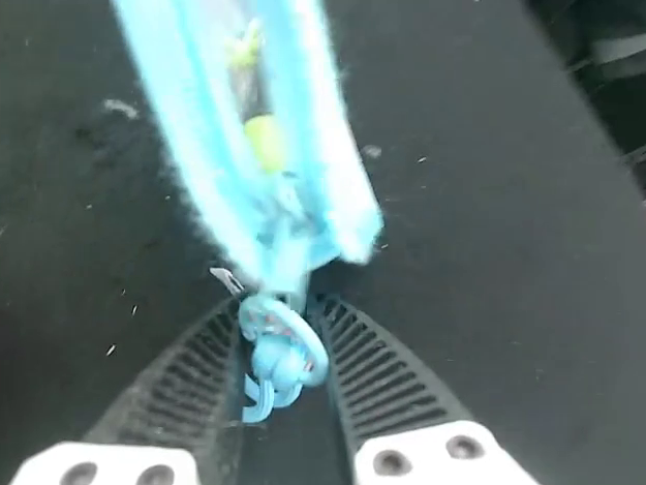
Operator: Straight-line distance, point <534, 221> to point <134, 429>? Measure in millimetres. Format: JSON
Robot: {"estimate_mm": 329}
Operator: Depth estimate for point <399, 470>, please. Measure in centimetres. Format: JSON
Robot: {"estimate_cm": 8.0}
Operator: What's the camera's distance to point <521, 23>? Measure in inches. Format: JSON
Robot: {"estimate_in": 16.5}
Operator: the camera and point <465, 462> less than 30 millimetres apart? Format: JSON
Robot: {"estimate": false}
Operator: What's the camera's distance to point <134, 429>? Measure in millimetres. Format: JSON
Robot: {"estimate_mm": 83}
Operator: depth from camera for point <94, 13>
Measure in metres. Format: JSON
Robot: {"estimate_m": 0.256}
